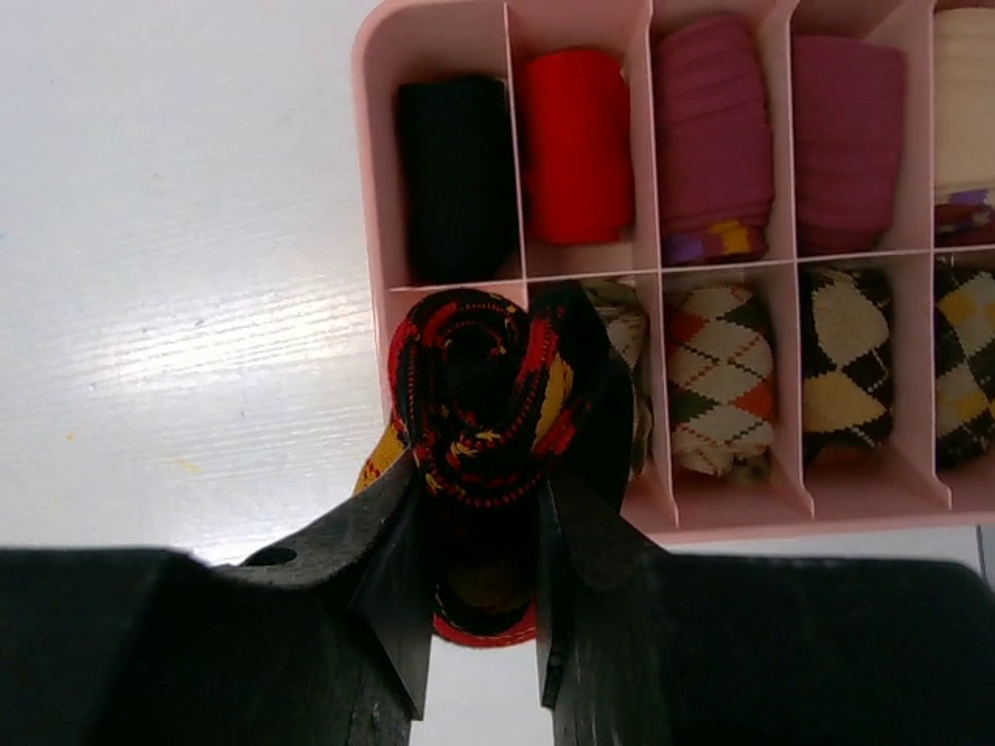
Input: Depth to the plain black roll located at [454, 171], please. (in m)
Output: From the lens, the plain black roll located at [454, 171] is about 0.284 m away.
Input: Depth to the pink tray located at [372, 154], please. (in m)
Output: From the lens, the pink tray located at [372, 154] is about 0.250 m away.
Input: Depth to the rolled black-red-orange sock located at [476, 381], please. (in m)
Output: From the lens, the rolled black-red-orange sock located at [476, 381] is about 0.123 m away.
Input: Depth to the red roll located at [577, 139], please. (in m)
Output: From the lens, the red roll located at [577, 139] is about 0.281 m away.
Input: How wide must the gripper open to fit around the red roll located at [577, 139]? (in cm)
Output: A grasp on the red roll located at [577, 139] requires a jaw opening of about 5.2 cm.
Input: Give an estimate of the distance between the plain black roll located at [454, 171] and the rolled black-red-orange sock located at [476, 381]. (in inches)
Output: The distance of the plain black roll located at [454, 171] from the rolled black-red-orange sock located at [476, 381] is about 7.4 in.
